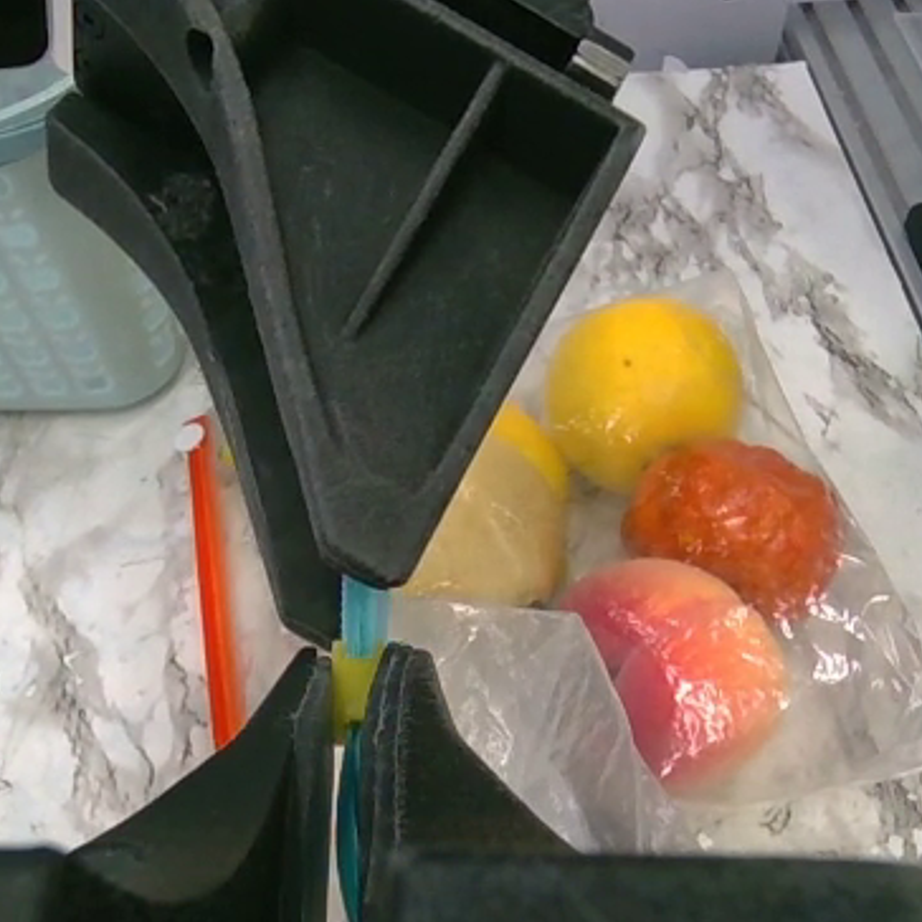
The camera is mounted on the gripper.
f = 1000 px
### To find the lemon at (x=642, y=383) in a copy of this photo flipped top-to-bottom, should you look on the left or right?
right

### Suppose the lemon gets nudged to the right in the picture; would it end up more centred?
no

